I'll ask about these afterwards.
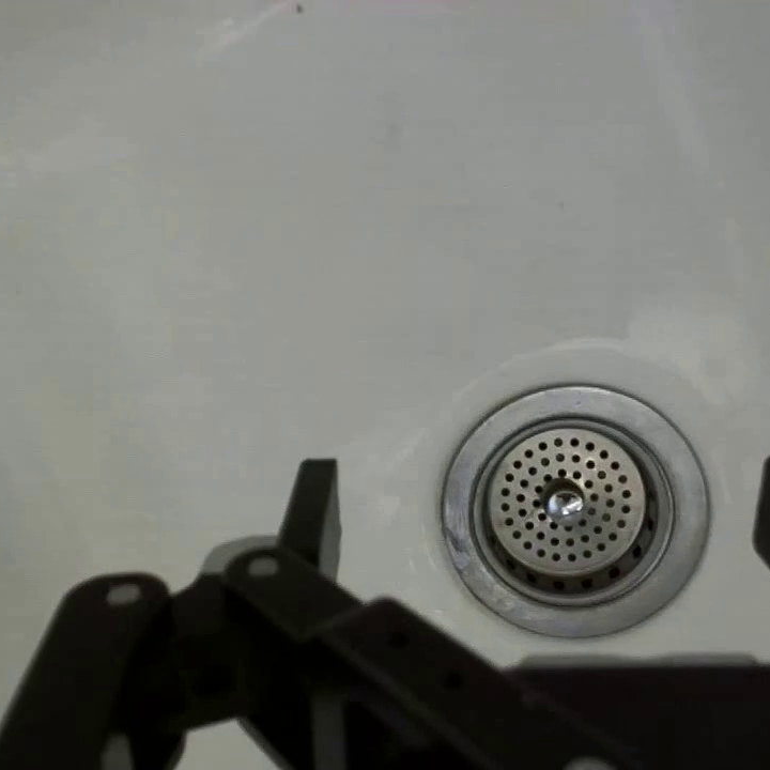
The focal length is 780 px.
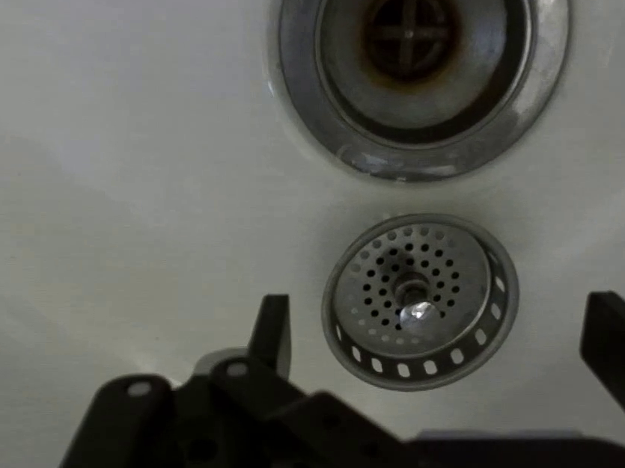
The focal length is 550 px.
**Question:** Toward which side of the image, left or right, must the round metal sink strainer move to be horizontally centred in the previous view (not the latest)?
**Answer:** Left

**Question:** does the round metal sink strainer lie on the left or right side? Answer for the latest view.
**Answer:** Right

